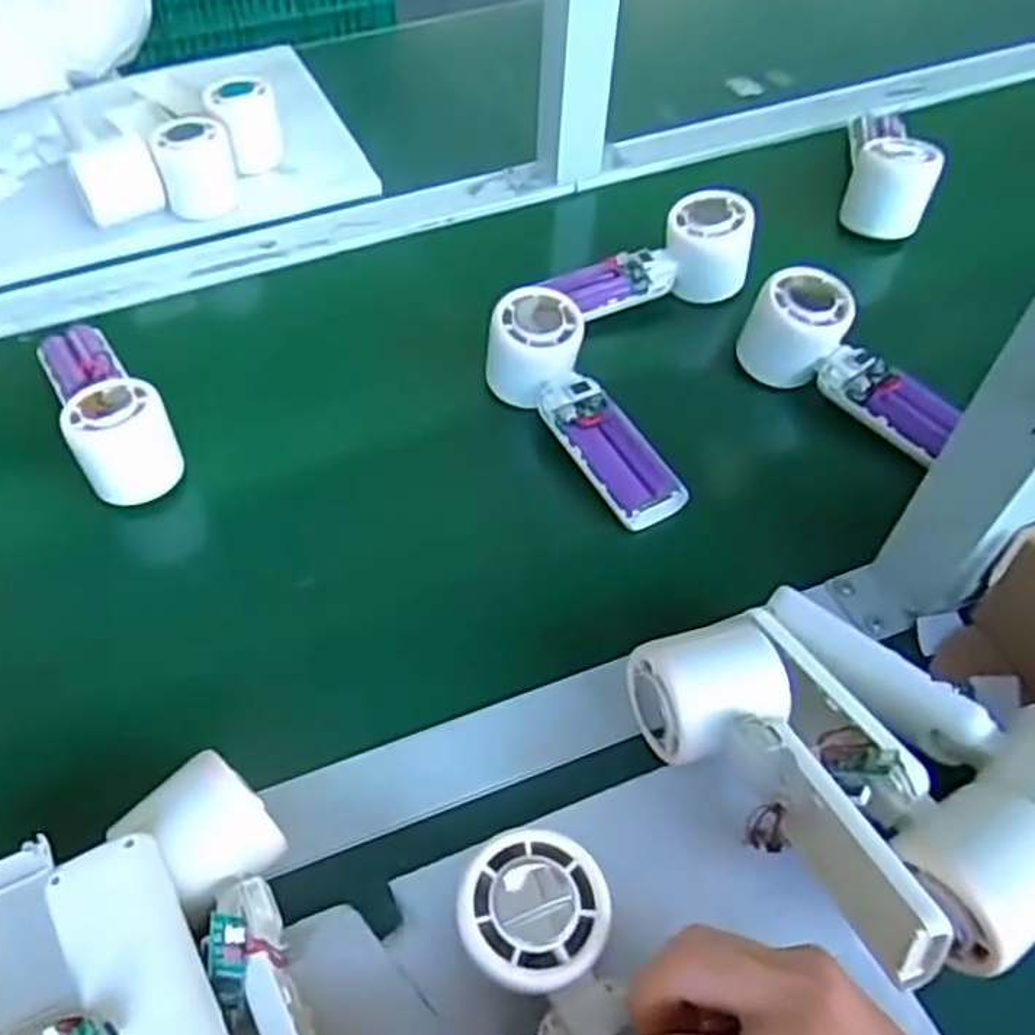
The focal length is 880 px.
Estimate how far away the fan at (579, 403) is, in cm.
53.7
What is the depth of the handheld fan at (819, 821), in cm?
36.7
